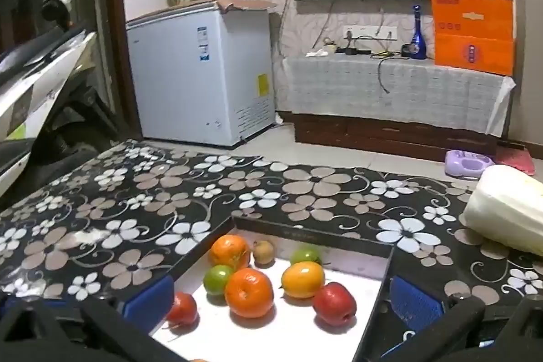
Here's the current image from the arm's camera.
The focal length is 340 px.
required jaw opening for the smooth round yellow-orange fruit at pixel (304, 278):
37 mm
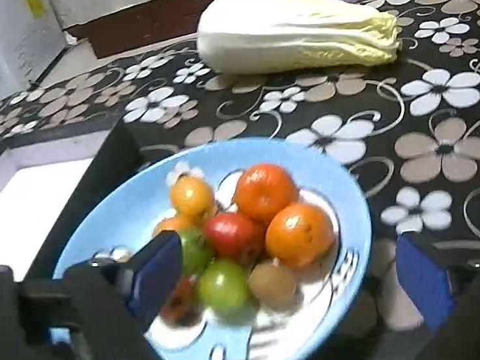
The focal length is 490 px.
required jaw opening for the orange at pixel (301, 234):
37 mm
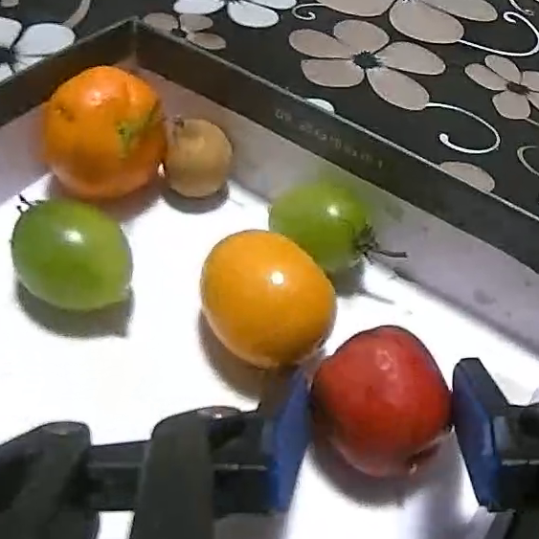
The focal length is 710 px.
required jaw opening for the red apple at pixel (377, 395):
27 mm
